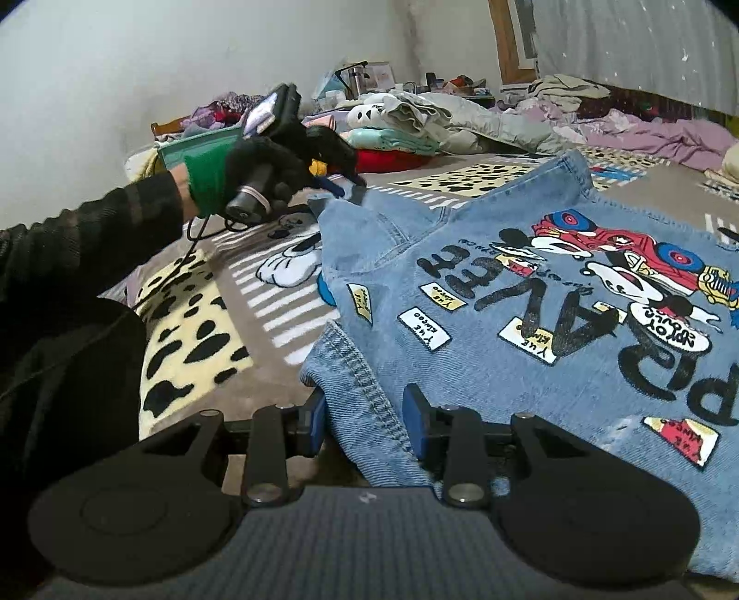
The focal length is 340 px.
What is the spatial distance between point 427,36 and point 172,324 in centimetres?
247.0

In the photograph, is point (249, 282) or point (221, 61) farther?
point (221, 61)

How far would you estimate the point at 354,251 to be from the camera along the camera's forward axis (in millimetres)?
290

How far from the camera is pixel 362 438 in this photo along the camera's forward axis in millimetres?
118

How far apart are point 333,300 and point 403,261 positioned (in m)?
0.06

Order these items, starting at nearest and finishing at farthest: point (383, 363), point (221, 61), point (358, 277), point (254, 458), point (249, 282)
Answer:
1. point (254, 458)
2. point (383, 363)
3. point (358, 277)
4. point (249, 282)
5. point (221, 61)

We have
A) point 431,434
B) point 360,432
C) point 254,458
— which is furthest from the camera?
point 360,432

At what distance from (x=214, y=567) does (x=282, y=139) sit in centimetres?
39.0

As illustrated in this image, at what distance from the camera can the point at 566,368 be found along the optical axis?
0.14 meters

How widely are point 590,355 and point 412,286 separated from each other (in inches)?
4.73

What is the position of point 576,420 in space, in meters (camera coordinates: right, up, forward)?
(0.086, -0.044, 0.116)

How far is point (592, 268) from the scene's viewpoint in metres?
0.21

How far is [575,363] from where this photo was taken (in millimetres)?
138

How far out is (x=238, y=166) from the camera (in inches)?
12.41

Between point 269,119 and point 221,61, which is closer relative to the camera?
point 269,119

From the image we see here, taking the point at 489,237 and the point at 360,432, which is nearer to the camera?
the point at 360,432

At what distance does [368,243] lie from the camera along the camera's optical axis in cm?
29.3

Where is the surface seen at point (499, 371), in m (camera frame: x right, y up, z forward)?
(0.063, -0.028, 0.152)

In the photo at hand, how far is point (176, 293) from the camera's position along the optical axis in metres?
0.32

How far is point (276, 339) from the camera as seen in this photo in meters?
0.22

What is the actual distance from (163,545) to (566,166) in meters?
0.46

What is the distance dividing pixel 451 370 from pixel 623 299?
4.46 inches

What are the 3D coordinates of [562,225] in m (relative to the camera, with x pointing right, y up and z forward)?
(0.195, 0.085, 0.293)
